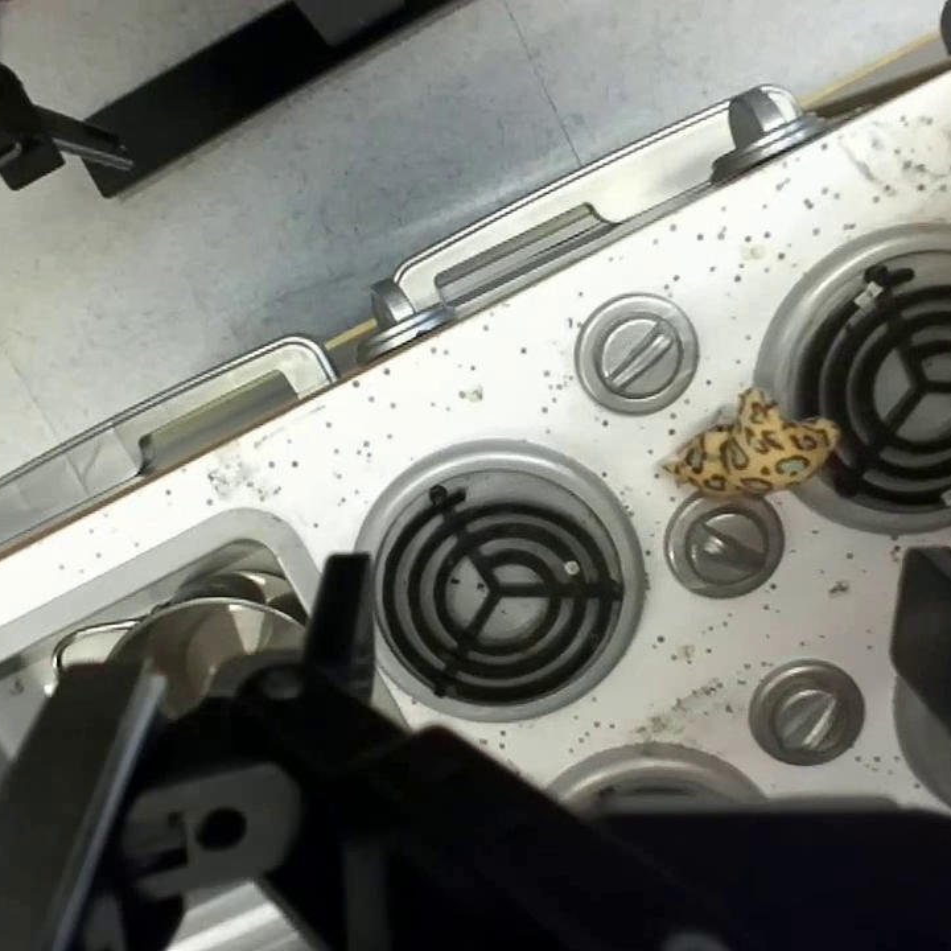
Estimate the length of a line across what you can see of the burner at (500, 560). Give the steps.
Real size ≈ 13.1 cm
Edge pixels: (479, 443), (530, 717)
Size in the image = sqrt((530 - 479)^2 + (717 - 443)^2) = 279 px
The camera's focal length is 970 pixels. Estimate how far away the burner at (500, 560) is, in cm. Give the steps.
Depth = focal length * real size / size in the image = 970 * 13.1 / 279 = 45.5 cm
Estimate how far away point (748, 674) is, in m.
0.454
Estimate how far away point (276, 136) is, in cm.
93.0
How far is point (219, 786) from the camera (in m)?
0.102
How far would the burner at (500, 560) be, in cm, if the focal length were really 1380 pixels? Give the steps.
Depth = focal length * real size / size in the image = 1380 * 13.1 / 279 = 64.8 cm
